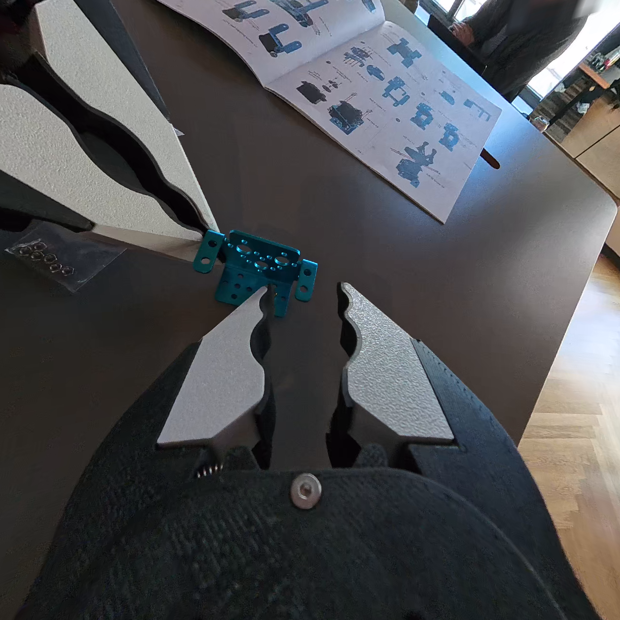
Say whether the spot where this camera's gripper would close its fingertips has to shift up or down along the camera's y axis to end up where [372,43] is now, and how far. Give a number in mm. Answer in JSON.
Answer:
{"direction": "up", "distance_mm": 320}

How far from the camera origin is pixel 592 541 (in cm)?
134.7

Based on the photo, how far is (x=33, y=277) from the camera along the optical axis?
0.13 meters

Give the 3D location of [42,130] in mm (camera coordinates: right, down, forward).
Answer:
(-82, -55, 80)

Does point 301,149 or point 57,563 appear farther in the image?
point 301,149

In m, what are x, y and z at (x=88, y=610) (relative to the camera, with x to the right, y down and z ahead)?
(-0.032, 0.043, 0.037)

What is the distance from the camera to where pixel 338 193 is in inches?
8.62

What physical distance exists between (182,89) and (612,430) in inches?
105.17

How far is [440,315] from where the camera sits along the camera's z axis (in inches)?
7.98

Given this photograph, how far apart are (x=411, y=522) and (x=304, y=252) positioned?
163 millimetres

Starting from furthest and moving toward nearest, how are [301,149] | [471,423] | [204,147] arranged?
[301,149] → [204,147] → [471,423]

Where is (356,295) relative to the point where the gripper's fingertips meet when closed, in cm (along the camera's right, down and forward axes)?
(2.3, 0.6, -3.2)

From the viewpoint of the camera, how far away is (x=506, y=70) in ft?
4.25

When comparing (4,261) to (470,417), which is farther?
(4,261)

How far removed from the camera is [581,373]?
177.3 centimetres

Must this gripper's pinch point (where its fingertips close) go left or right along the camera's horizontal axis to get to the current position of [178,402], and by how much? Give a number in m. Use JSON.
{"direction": "left", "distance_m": 0.035}

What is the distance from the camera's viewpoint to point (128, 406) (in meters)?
0.12

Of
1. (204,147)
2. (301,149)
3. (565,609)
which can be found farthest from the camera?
(301,149)

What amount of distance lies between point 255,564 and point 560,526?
82.61 inches

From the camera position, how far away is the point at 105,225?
0.312 ft

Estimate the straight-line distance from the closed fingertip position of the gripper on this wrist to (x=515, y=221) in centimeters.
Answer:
27.0

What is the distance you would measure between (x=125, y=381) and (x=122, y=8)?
317mm

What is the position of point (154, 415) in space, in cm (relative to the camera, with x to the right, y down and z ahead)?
(-4.1, 2.8, 6.8)

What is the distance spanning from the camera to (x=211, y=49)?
0.24 m

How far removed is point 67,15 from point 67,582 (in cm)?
15.0

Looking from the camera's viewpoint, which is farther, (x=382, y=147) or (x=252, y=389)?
(x=382, y=147)

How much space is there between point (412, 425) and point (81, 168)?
0.429ft
